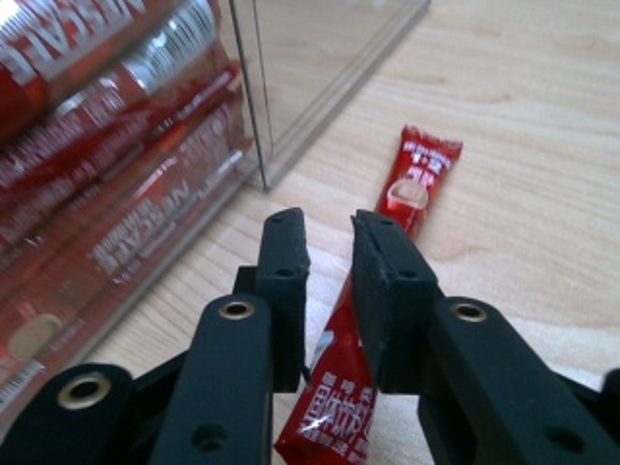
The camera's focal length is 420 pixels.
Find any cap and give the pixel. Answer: I don't see the cap anywhere in the frame.
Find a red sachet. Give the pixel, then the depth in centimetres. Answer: column 402, row 194, 15.4 cm
